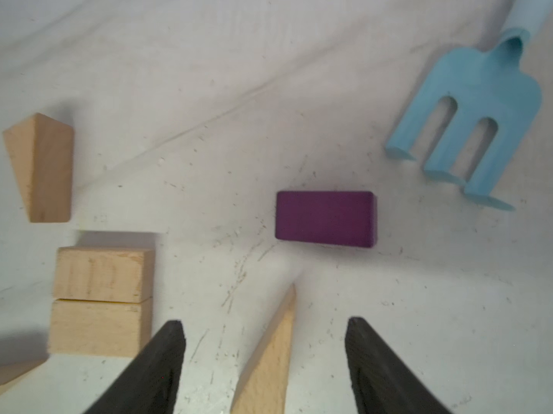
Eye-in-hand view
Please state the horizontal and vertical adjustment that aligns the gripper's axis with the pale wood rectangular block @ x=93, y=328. It's 10.5 centimeters to the left and 5.6 centimeters down.
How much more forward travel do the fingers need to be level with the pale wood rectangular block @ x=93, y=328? Estimated 4.3 centimeters.
